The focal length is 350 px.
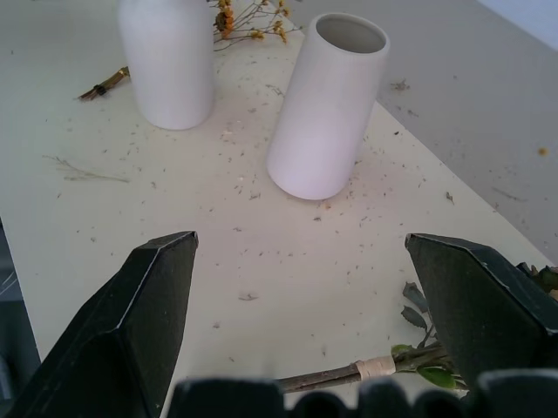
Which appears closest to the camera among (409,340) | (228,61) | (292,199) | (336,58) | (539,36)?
(336,58)

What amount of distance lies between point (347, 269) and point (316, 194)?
0.07 m

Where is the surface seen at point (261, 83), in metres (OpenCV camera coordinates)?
(-0.017, -0.149, 0.409)

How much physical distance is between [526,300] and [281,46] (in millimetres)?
463

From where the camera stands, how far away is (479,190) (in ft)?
1.24

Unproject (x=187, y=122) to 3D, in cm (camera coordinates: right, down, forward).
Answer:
(-8.5, -8.4, 33.6)

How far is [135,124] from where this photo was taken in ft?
1.11

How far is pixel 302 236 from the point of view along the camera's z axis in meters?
0.30

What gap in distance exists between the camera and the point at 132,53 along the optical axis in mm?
284

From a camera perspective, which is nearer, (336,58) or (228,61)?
(336,58)

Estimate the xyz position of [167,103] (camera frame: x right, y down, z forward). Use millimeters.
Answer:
(-98, -96, 313)

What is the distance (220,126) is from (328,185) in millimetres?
136

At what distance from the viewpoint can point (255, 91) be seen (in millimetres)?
398

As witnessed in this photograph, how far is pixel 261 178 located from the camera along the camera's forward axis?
1.084ft

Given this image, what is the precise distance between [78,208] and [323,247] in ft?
0.68

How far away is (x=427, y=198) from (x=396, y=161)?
53 millimetres

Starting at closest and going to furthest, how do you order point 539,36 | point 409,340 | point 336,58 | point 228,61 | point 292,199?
point 336,58 < point 409,340 < point 292,199 < point 228,61 < point 539,36

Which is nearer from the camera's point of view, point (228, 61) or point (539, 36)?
point (228, 61)

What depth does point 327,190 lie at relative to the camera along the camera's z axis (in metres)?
0.30

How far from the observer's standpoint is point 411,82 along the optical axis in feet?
1.54

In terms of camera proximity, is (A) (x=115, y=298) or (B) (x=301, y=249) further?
(B) (x=301, y=249)

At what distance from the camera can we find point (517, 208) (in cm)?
37.2

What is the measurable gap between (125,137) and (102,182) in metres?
0.06
